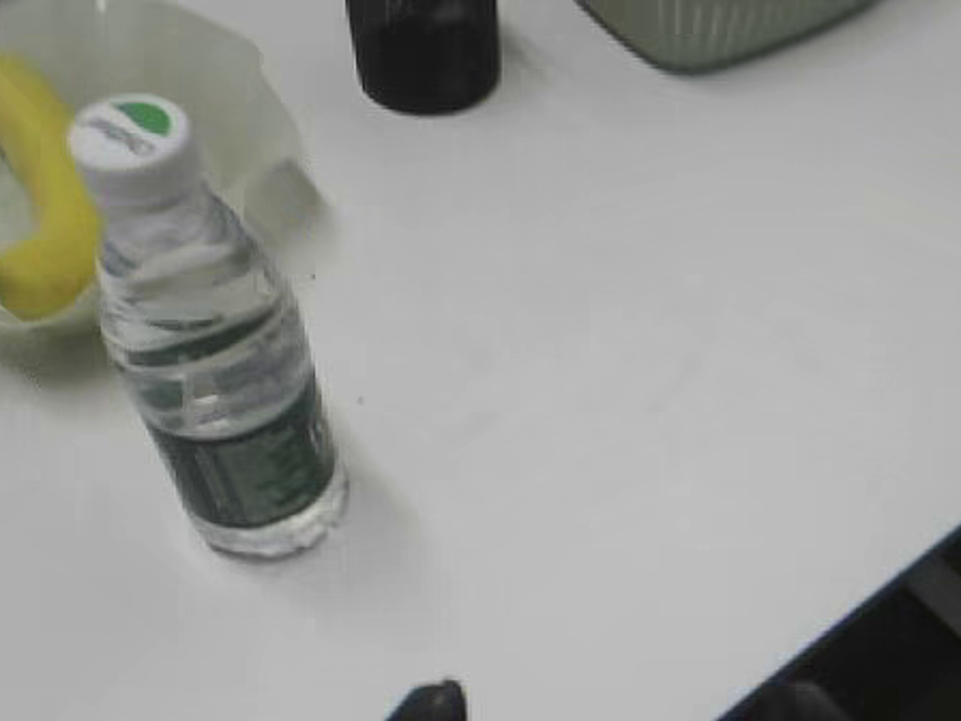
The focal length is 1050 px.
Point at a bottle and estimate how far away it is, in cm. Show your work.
Position in the image: (207, 342)
Edges: (118, 366), (285, 283)
Apparent size = √((285 - 118)² + (366 - 283)²) = 186 px
Real size ≈ 5.3 cm
Depth = focal length · real size / apparent size = 1050 · 5.3 / 186 = 29.9 cm
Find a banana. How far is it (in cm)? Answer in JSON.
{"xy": [35, 277], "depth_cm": 41.0}
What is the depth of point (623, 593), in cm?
39.3
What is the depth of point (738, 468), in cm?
42.8
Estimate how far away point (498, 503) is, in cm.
41.3
